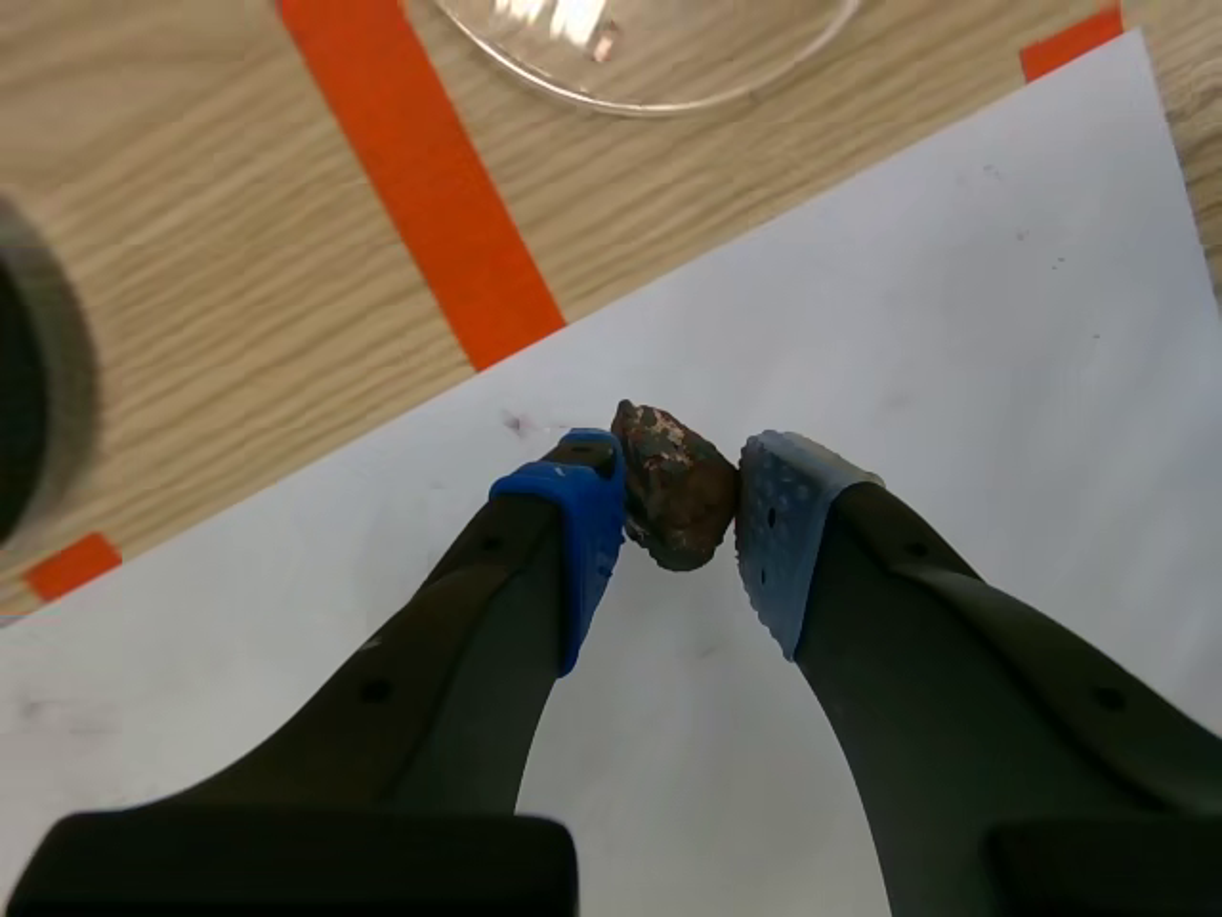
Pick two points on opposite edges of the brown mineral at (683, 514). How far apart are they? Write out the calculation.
True size ~ 3.1 cm
Edges: (668, 414), (692, 570)
Size in pixels = sqrt((692 - 668)**2 + (570 - 414)**2) = 158 px
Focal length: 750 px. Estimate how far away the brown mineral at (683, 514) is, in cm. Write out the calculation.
Depth = focal length * true size / size in pixels = 750 * 3.1 / 158 = 14.7 cm
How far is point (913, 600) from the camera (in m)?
0.092
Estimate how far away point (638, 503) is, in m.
0.145
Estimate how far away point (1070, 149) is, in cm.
14.0
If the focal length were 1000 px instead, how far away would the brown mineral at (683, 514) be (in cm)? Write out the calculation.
Depth = focal length * true size / size in pixels = 1000 * 3.1 / 158 = 19.6 cm
